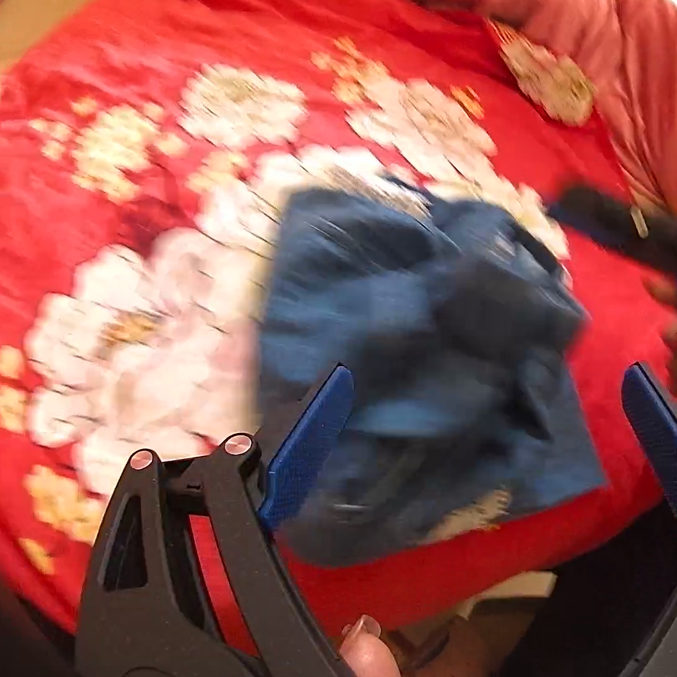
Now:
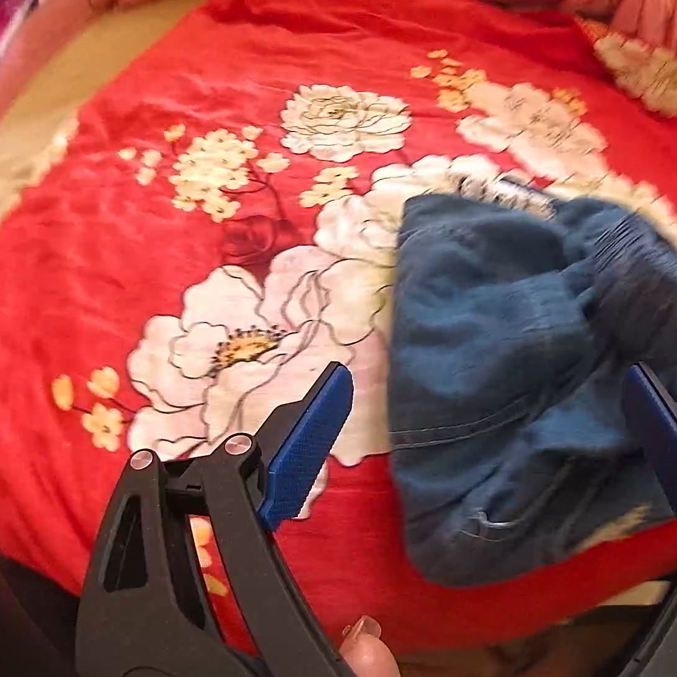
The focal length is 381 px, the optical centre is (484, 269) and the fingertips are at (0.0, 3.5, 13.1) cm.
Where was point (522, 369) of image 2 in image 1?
[374, 362]
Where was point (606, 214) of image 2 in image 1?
[481, 216]
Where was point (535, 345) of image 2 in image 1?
[387, 340]
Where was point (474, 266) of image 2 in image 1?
[340, 261]
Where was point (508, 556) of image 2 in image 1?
[360, 538]
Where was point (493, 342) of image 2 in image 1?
[349, 336]
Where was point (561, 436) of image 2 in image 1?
[411, 426]
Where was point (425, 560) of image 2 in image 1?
[293, 540]
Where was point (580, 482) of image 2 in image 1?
[429, 470]
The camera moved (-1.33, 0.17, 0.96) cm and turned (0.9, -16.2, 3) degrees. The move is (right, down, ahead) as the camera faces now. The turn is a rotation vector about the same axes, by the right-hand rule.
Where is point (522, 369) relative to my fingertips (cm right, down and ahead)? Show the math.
Match in image 1: (374, 362)
Lens distortion: too large to triangulate
Estimated depth ≈ 14.5 cm
Right of the camera = (x - centre x) × depth / focal length = (522 - 484) × 14.5 / 381 = 1.4 cm
Down from the camera = (y - centre y) × depth / focal length = (369 - 269) × 14.5 / 381 = 3.8 cm
Offset = (right, down, depth) - fingertips = (1.4, 3.8, 14.5) - (0.0, 3.5, 13.1) = (1.4, 0.3, 1.4) cm
Between the fingers? maybe
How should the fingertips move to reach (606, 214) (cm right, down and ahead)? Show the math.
Match in image 1: (481, 216)
Lens distortion: too large to triangulate
Estimated depth ≈ 25.6 cm
Right of the camera ≈ 8.6 cm
Down from the camera ≈ -3.9 cm
Offset = (right, down, depth) - fingertips = (8.6, -3.9, 25.6) - (0.0, 3.5, 13.1) = (8.6, -7.4, 12.5) cm
Between the fingers? no
